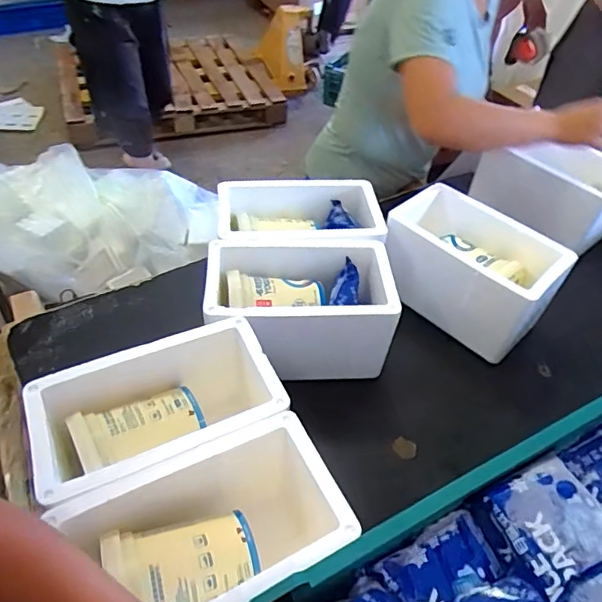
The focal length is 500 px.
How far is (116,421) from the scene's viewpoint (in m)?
0.553

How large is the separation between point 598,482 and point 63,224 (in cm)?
175.9

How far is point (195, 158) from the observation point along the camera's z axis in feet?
8.419

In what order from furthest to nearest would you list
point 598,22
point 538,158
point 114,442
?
point 598,22 > point 538,158 > point 114,442

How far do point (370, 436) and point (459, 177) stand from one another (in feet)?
2.327

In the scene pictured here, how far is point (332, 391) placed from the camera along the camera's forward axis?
0.742 meters

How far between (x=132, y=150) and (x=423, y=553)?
2141mm

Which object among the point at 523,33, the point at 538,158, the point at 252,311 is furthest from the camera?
the point at 523,33

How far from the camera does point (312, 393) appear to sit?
73.8 cm

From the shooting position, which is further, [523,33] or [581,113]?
[523,33]

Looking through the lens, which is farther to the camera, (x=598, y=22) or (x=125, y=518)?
(x=598, y=22)

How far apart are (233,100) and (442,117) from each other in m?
2.141

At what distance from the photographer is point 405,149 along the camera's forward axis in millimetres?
1085

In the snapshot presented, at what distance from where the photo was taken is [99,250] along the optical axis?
1783 millimetres

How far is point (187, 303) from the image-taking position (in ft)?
2.580

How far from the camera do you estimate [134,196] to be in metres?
1.751

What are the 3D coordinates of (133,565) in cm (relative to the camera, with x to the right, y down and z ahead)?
(-15.2, 24.0, 45.0)

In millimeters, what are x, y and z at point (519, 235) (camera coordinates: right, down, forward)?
(337, -101, 767)

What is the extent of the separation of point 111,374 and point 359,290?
0.343 m

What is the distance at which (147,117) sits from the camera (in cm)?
211.3

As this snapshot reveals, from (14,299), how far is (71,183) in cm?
107.2

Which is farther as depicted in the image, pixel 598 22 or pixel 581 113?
pixel 598 22

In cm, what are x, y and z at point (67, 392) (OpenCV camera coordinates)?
(-25.5, 10.0, 54.2)
